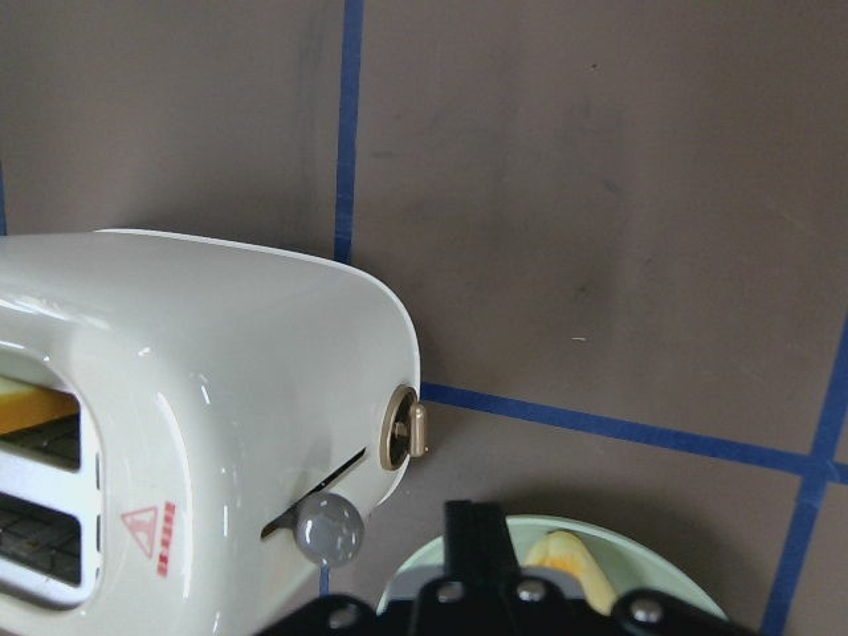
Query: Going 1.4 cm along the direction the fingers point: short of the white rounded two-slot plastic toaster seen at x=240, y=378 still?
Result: yes
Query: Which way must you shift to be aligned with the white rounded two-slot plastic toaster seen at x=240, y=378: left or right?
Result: left
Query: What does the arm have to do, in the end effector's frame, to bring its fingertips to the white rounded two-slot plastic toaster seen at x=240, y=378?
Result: left 6.7 cm / up 3.7 cm / forward 2.7 cm
